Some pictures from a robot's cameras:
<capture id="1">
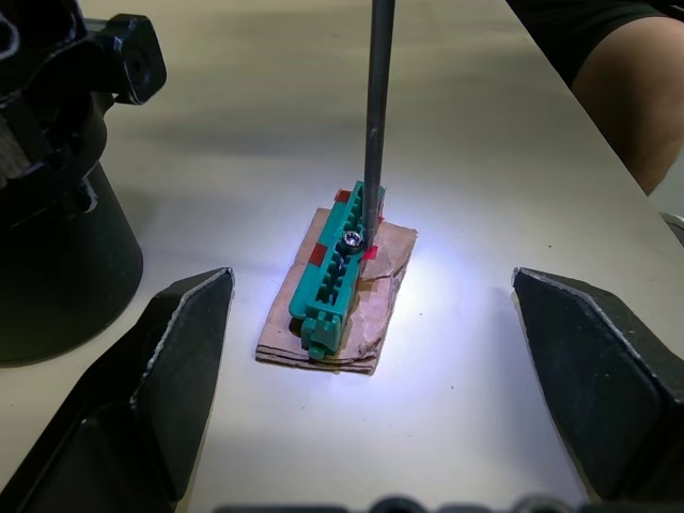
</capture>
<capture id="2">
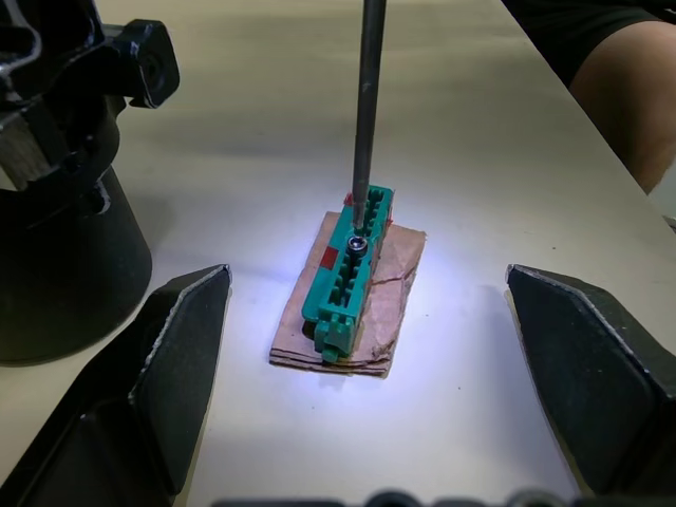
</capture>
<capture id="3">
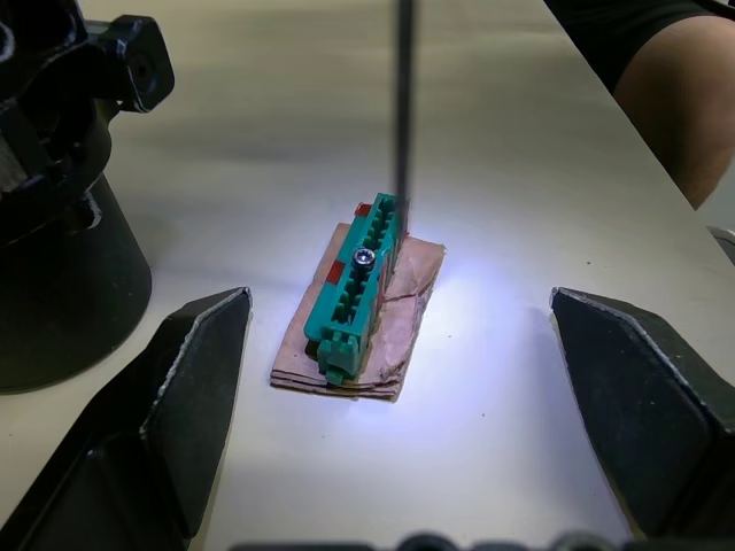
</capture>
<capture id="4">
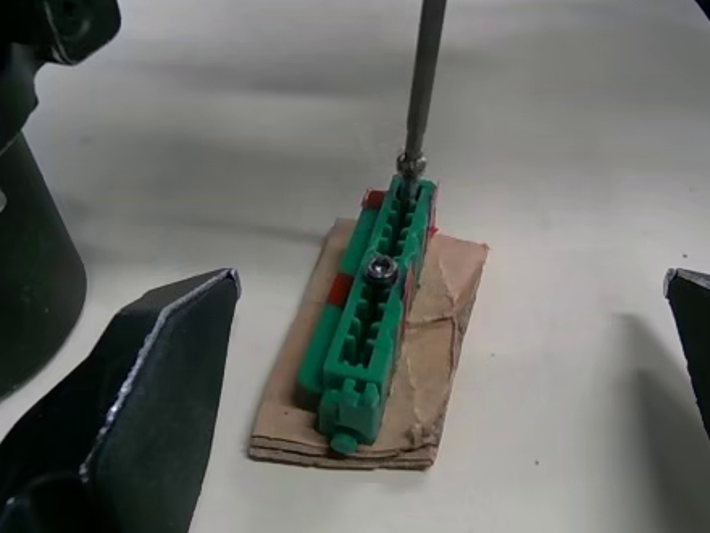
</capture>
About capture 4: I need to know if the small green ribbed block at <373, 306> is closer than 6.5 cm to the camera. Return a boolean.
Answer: false
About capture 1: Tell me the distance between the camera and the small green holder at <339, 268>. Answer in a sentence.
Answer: It's 9.8 cm away.
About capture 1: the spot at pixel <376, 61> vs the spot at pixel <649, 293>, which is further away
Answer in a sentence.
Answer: It's the spot at pixel <649, 293>.
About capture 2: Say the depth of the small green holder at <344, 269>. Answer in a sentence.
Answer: I'd estimate 9.4 cm.
